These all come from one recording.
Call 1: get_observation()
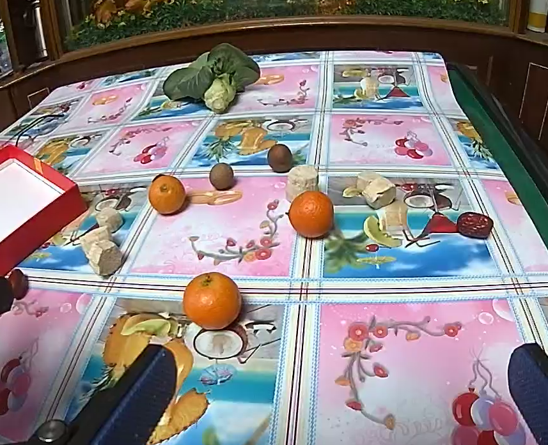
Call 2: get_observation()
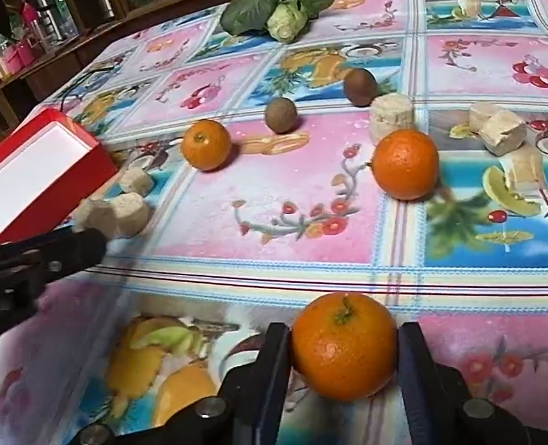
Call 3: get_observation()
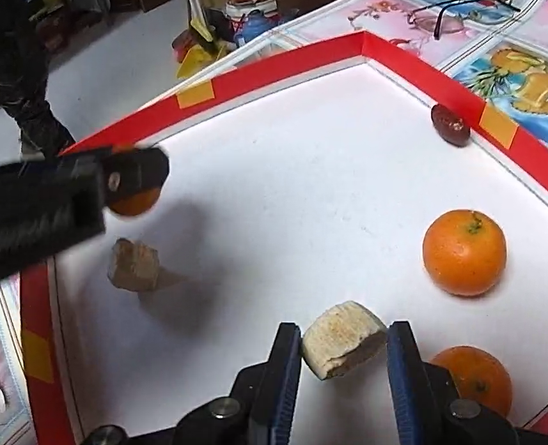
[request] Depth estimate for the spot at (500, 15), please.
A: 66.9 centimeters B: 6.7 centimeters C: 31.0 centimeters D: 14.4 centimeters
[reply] C: 31.0 centimeters
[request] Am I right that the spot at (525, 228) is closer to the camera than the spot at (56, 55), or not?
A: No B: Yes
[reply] B: Yes
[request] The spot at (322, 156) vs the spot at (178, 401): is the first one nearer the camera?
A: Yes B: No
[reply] B: No
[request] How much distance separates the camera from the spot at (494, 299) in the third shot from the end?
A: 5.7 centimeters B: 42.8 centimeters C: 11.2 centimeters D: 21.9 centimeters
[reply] D: 21.9 centimeters
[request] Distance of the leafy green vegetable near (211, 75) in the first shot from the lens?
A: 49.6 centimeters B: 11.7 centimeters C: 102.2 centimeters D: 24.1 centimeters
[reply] A: 49.6 centimeters
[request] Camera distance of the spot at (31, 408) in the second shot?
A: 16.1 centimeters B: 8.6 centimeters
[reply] A: 16.1 centimeters
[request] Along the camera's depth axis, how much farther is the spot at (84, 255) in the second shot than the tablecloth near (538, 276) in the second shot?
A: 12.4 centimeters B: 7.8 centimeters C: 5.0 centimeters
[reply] C: 5.0 centimeters
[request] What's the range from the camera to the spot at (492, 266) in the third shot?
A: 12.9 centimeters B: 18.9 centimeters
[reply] A: 12.9 centimeters
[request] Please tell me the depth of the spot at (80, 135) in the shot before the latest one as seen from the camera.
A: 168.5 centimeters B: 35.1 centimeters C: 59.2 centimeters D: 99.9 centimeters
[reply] B: 35.1 centimeters
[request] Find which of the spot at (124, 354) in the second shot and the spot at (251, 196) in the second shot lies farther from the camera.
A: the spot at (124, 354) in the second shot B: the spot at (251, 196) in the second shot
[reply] B: the spot at (251, 196) in the second shot
